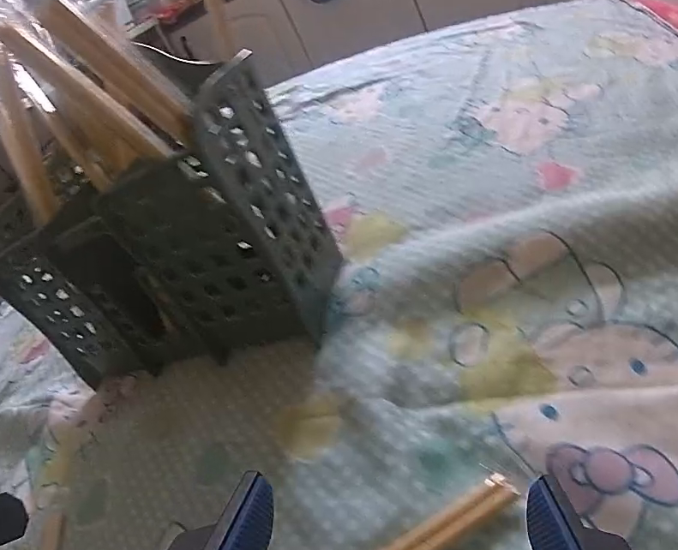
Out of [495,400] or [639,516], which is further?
[495,400]

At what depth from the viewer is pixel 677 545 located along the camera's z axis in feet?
0.35

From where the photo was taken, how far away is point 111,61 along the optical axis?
0.15 m

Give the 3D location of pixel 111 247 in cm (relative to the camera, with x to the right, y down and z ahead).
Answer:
(-10.5, -1.6, 22.9)

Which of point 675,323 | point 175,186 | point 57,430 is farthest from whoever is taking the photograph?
point 57,430

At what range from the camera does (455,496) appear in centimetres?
15.3

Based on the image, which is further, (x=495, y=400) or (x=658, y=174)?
(x=658, y=174)

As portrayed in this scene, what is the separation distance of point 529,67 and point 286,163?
26.6 cm

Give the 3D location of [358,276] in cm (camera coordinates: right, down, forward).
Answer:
(1.0, 0.1, 26.3)

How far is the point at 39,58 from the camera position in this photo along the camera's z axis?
0.467ft

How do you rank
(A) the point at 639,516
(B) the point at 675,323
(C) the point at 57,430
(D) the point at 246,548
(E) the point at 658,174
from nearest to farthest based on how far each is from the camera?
(D) the point at 246,548 < (A) the point at 639,516 < (B) the point at 675,323 < (E) the point at 658,174 < (C) the point at 57,430

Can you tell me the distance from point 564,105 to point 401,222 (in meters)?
0.15

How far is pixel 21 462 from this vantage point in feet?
0.93

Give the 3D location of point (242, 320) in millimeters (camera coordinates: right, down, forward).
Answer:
(-46, 21, 249)

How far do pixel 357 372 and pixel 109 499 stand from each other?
0.450 feet

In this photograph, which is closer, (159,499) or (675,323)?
(675,323)

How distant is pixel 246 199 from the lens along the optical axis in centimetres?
20.8

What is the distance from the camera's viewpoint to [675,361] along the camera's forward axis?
0.15 m

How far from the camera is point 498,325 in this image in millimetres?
201

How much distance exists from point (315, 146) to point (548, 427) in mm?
327

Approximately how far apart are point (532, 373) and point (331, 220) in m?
0.18

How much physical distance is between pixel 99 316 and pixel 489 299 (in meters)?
0.20

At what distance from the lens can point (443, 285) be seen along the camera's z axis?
0.23 meters
